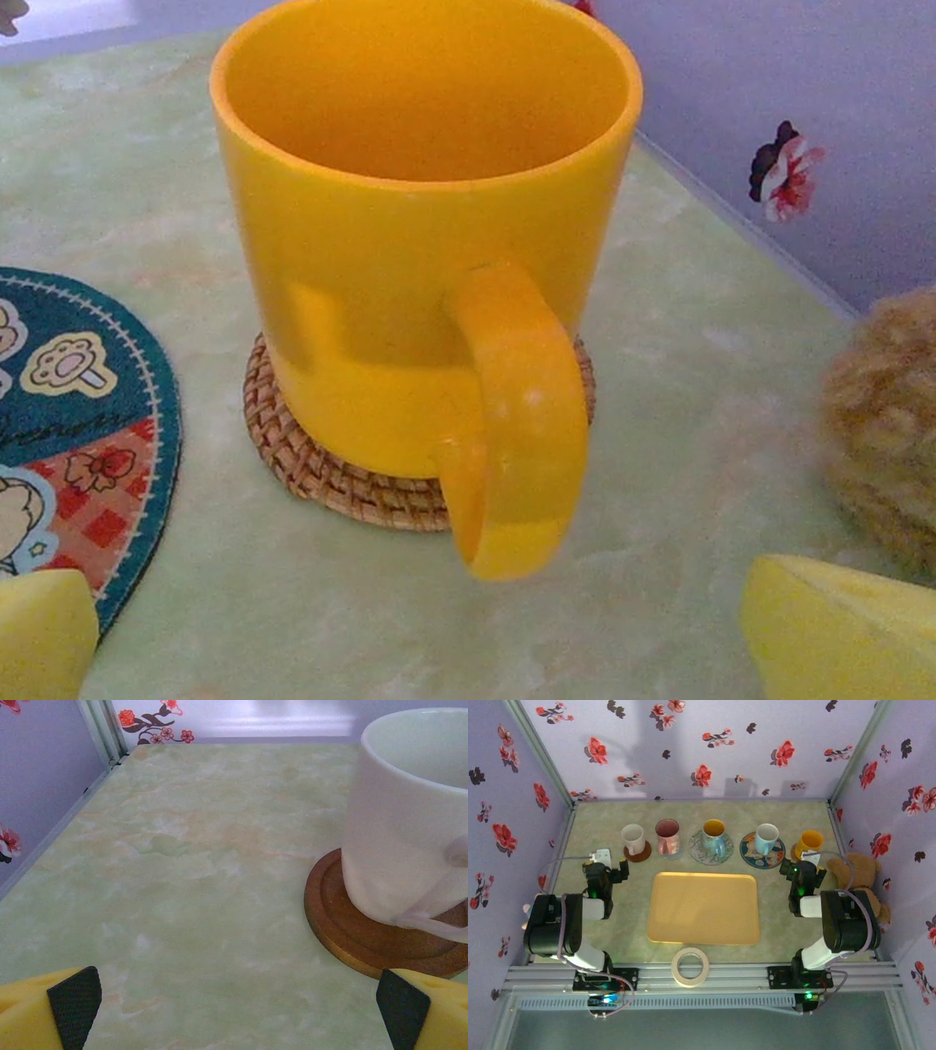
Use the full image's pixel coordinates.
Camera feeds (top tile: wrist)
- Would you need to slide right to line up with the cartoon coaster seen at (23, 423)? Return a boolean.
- False
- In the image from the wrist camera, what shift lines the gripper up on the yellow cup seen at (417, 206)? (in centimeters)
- 0.0 centimeters to the right and 5.0 centimeters up should do it.
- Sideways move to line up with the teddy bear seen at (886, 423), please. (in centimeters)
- Should be 8.3 centimeters to the right.
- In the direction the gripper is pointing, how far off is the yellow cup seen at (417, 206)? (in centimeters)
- I'd say 2.5 centimeters.
